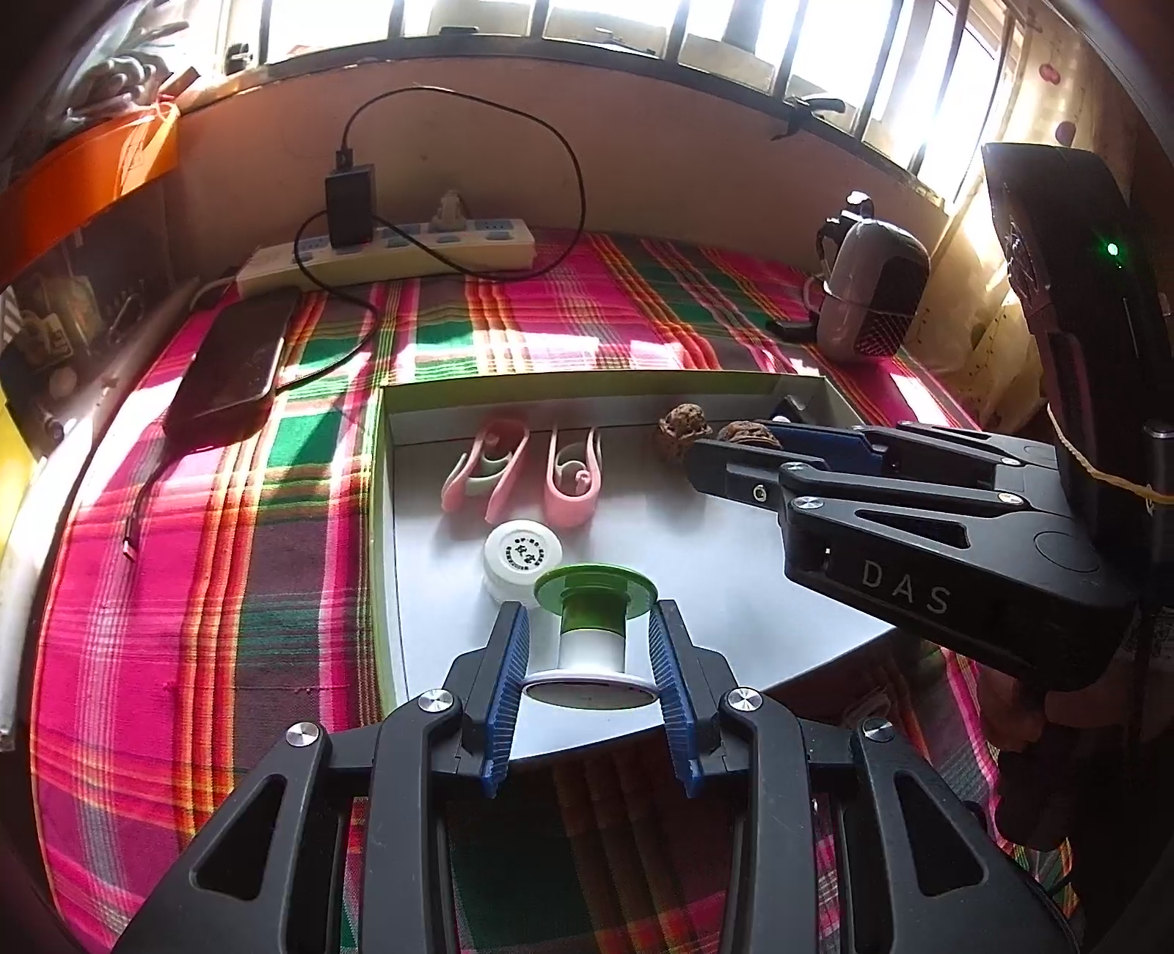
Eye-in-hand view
How wide is the green round flange at 588,594, for grasping purposes?
I'd estimate 0.016 meters.
how far the green round flange at 588,594 from the dark phone at 221,402
Around 0.219 meters.
Give the true size of the green round flange at 588,594 along its longest axis.
0.031 meters, roughly.
depth from camera for the green round flange at 588,594
About 0.111 meters from the camera.
